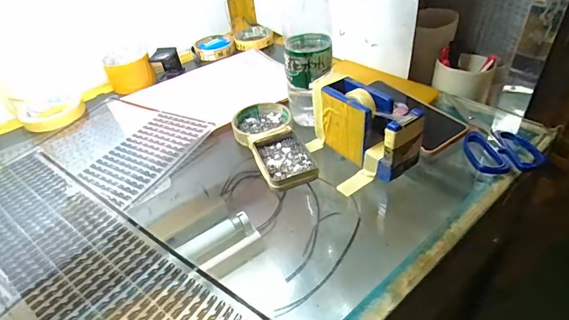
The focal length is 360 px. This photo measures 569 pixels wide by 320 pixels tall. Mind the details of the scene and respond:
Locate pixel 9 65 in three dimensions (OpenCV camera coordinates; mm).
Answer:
(-505, -174, 663)

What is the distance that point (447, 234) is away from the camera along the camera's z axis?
35.0cm

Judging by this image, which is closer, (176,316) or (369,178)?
(176,316)

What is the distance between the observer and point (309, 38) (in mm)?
490

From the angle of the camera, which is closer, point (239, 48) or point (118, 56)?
point (118, 56)

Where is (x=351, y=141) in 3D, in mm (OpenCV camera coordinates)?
(78, -21, 424)

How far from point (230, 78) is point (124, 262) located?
41.0 cm

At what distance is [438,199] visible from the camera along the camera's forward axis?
63.4 cm

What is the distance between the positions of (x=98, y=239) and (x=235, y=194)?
302 mm

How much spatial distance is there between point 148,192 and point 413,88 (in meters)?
0.420

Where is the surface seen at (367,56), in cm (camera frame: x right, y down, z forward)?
(14.2, -17.7, 61.7)

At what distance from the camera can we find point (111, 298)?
1.078 feet

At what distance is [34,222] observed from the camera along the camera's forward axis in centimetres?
41.4

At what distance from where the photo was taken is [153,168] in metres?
0.466

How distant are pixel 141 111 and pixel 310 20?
362 millimetres

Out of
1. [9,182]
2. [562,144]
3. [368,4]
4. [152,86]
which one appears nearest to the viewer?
[9,182]

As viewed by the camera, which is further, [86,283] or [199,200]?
[199,200]

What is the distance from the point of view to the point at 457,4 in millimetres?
579

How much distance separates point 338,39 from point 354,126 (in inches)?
11.82

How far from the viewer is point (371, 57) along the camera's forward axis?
610mm

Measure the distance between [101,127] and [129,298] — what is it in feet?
1.088

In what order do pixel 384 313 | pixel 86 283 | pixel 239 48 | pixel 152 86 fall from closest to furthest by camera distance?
pixel 384 313
pixel 86 283
pixel 152 86
pixel 239 48

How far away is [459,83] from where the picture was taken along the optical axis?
53.4cm
